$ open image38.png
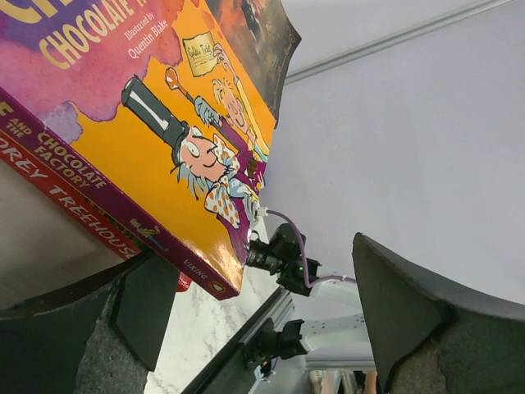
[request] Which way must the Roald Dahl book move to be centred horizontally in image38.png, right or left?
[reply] Right
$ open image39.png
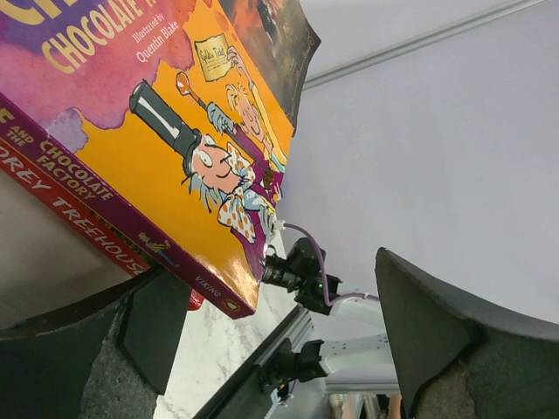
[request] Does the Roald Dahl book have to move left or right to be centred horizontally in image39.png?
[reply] Right
